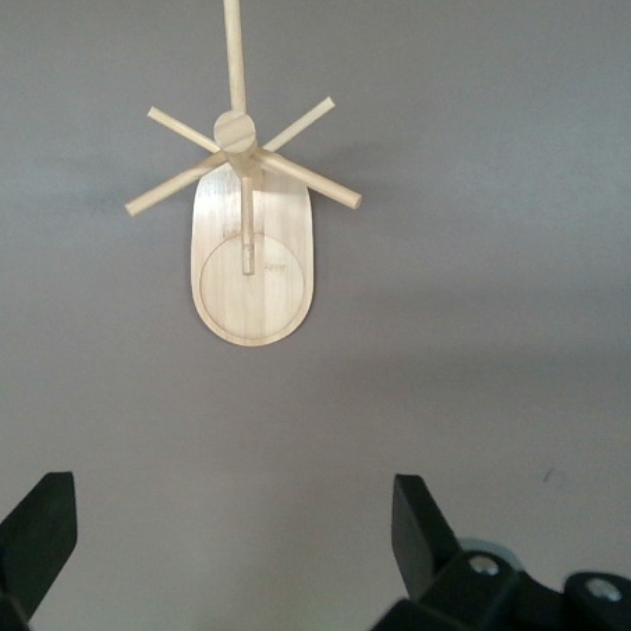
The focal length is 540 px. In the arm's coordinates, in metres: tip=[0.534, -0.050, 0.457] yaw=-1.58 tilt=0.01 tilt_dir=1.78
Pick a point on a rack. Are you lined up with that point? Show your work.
Rack: pixel (251, 250)
Spot straight below the gripper: (262, 321)
Offset right in the image ≈ -0.005 m
Offset up in the image ≈ 0.080 m
Image right, in the arm's axes = (cos(yaw), sin(yaw)) = (cos(-1.58), sin(-1.58)) = (-0.009, -1.000)
Image up, in the arm's axes = (-sin(yaw), cos(yaw)) = (1.000, -0.009)
Move = offset right × image right + offset up × image up = -0.005 × (-0.009, -1.000) + 0.080 × (1.000, -0.009) = (0.080, 0.004) m
Target = tip + move = (0.534, -0.050) + (0.080, 0.004) = (0.614, -0.046) m
Distance to move = √(0.080² + 0.004²) = 0.080 m
Lined up (within 0.02 m)? 0.080 ≥ 0.02, so no
